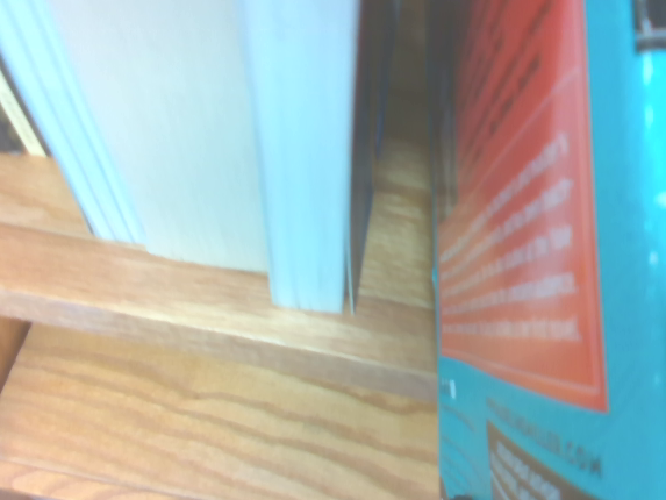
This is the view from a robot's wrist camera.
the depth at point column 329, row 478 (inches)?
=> About 19.7 inches
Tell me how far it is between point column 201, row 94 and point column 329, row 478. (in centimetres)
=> About 41.9 centimetres
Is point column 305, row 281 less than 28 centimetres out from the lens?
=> Yes
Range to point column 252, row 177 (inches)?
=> About 5.7 inches
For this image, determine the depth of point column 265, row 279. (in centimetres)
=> About 18.4 centimetres
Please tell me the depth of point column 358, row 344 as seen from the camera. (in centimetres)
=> About 17.9 centimetres
